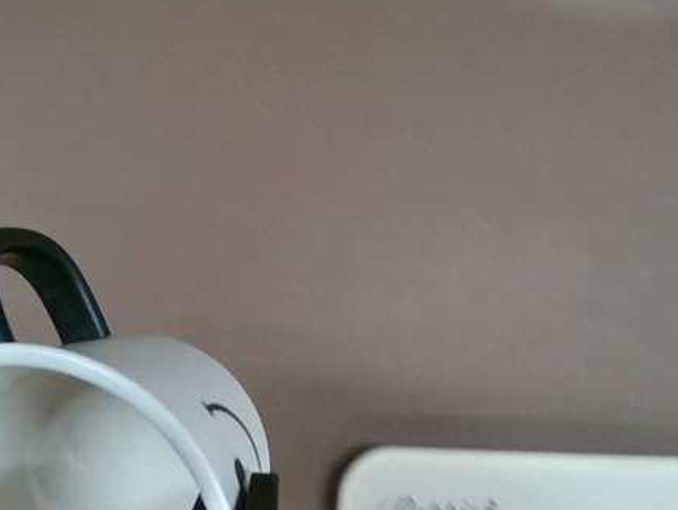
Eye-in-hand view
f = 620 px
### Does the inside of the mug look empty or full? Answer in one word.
Empty

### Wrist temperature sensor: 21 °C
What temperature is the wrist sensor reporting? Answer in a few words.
21 °C

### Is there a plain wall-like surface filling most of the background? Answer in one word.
Yes

### What's the distance to the point at (308, 100) from the camera position (mm)?
421 millimetres.

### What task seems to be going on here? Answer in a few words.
Handling a white mug

### I'd like the distance from the camera to the cup near (35, 469). [mm]
182 millimetres.

